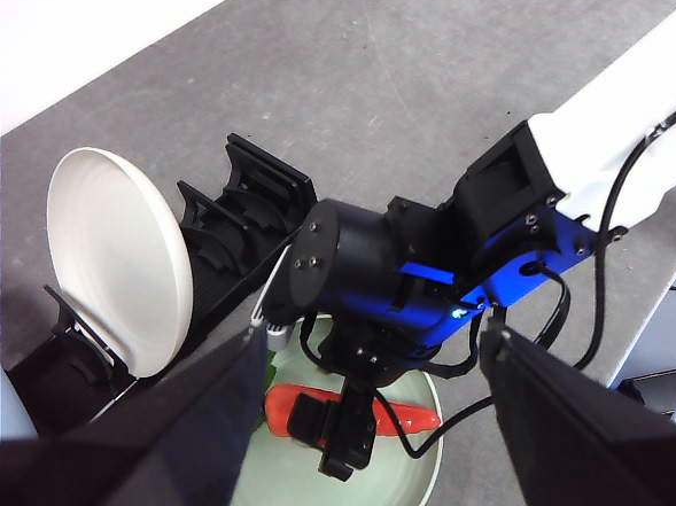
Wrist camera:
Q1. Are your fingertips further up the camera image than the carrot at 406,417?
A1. yes

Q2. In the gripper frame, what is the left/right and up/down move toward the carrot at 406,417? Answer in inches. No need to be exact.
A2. 1 inch right; 8 inches down

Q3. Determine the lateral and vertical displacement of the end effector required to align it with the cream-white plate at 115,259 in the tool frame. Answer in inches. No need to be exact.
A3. 9 inches left; 5 inches down

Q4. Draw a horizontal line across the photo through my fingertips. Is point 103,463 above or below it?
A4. below

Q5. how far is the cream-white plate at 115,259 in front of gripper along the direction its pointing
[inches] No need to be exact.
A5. 13 inches

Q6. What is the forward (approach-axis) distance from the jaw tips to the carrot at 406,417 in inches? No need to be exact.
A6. 9 inches

